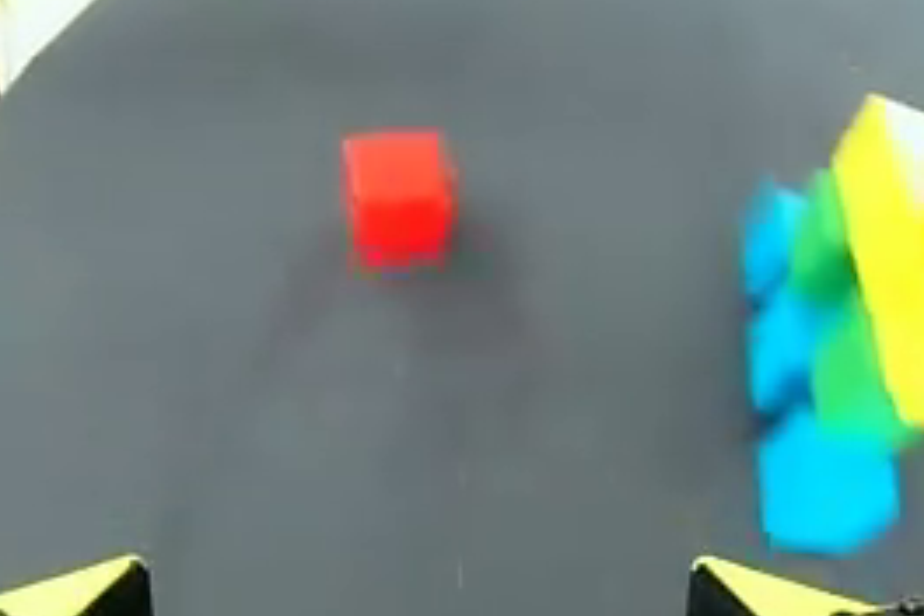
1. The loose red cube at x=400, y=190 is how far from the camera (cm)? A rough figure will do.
roughly 23 cm
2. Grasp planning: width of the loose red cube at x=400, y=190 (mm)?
roughly 34 mm
